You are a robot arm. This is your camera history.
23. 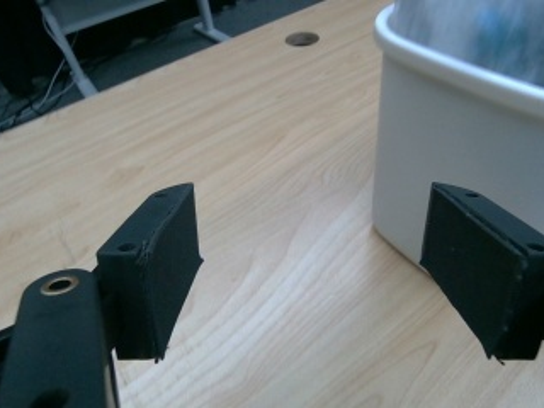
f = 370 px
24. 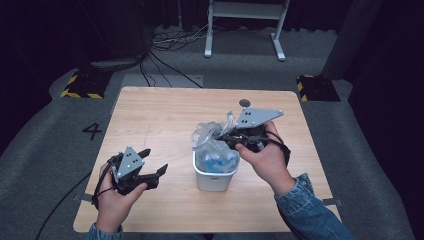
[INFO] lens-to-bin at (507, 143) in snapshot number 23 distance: 0.15 m.
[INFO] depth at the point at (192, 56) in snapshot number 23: 0.53 m.
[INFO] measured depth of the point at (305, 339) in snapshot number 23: 0.23 m.
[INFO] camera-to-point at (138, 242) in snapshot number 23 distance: 0.07 m.
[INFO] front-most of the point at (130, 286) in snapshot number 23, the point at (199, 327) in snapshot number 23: The point at (130, 286) in snapshot number 23.
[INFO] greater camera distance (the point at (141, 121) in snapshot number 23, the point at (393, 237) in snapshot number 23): The point at (141, 121) in snapshot number 23.
